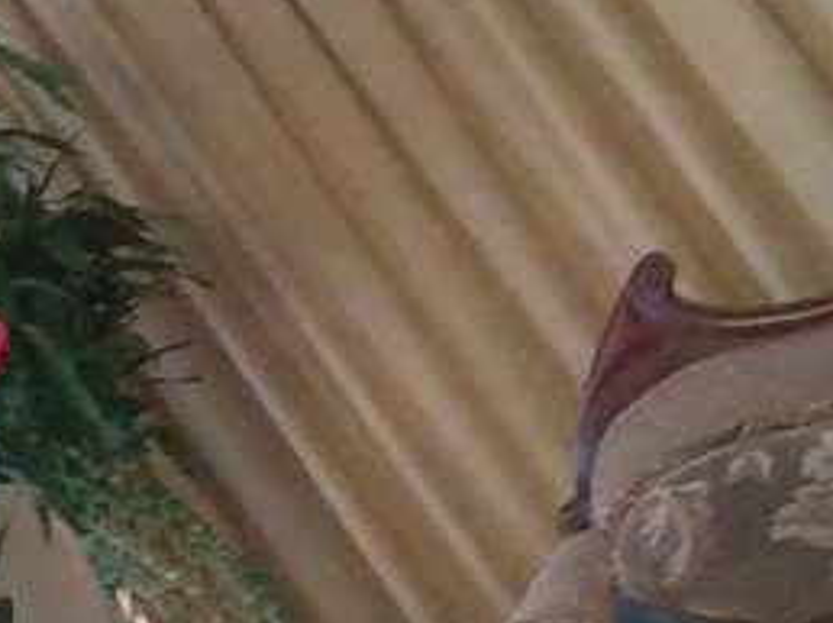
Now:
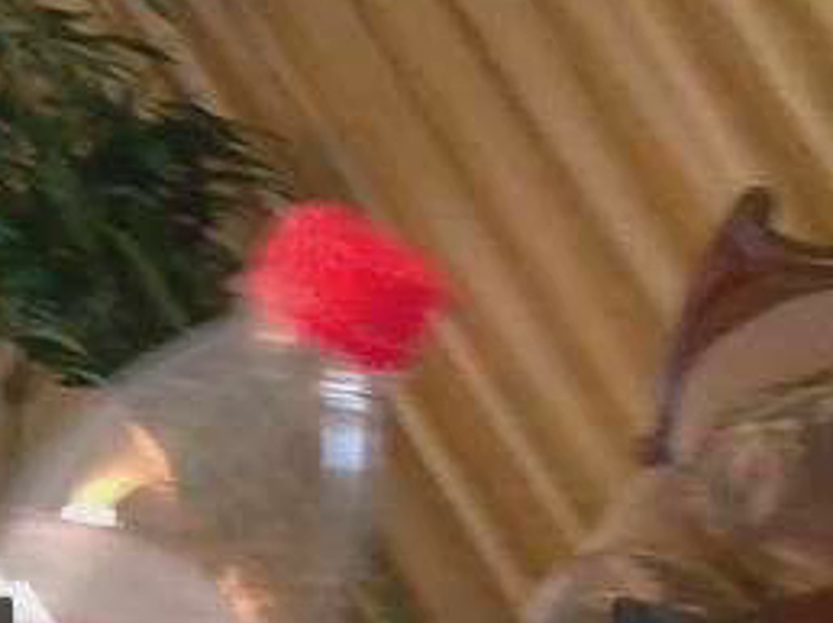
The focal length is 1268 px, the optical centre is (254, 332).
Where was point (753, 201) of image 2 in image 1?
[653, 266]
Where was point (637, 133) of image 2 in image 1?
[540, 204]
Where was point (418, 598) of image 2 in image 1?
out of view
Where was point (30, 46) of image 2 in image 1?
out of view
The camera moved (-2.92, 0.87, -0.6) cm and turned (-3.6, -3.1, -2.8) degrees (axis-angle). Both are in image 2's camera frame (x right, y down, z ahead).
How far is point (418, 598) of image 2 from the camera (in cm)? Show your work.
Match in image 1: out of view, so can't triangulate
Estimated depth ≈ 297.3 cm
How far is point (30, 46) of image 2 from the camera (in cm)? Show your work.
Match in image 1: out of view, so can't triangulate
Estimated depth ≈ 230.6 cm
